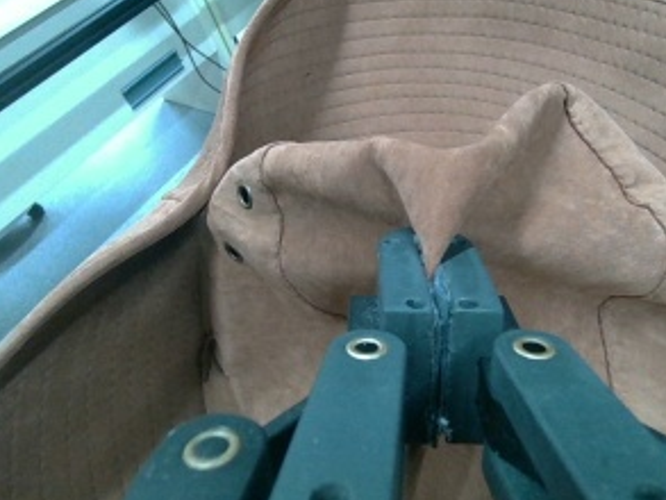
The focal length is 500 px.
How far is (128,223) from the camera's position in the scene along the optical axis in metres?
1.676

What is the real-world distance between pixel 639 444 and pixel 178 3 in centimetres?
161.7

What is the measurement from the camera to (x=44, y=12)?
3.844 ft

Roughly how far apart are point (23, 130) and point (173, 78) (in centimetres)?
43.3

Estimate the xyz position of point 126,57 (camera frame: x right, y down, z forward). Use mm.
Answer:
(-560, -524, 1374)

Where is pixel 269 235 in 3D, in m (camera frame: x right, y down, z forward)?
(-0.019, -0.005, 0.153)

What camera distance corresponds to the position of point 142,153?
6.260 ft

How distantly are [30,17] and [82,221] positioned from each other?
0.745m

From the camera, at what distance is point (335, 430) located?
0.059 metres

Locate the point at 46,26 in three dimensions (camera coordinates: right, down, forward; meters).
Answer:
(-0.663, -0.521, 1.184)

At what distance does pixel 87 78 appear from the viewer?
1321 millimetres

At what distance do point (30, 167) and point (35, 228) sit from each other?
56.3 cm

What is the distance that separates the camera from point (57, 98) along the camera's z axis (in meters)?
1.288

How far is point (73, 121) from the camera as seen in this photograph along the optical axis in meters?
1.342

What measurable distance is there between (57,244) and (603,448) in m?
1.899

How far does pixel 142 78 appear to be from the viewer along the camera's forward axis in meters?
1.429

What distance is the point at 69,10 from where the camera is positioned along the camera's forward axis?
1.210 metres
